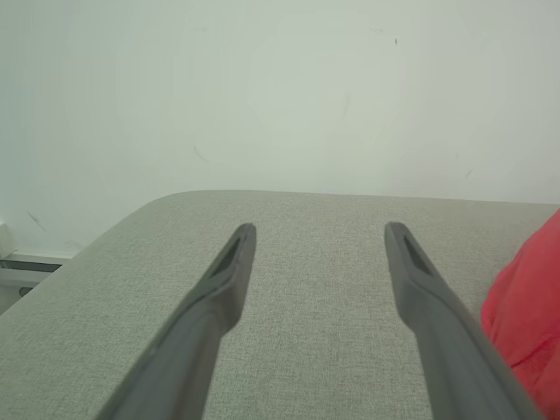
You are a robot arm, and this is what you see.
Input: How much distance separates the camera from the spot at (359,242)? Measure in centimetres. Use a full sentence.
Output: Seen from the camera, the spot at (359,242) lies at a depth of 37.2 centimetres.
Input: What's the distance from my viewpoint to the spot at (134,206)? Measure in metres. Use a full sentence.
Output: The spot at (134,206) lies at roughly 0.809 metres from the camera.
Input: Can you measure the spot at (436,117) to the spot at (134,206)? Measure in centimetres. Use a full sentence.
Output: The actual distance between the spot at (436,117) and the spot at (134,206) is close to 71.5 centimetres.
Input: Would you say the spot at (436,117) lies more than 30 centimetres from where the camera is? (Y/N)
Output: Y
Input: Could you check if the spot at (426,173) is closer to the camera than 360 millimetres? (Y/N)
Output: N
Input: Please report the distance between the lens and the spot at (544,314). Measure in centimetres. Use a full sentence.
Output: From where the picture was taken, the spot at (544,314) is about 19.2 centimetres away.
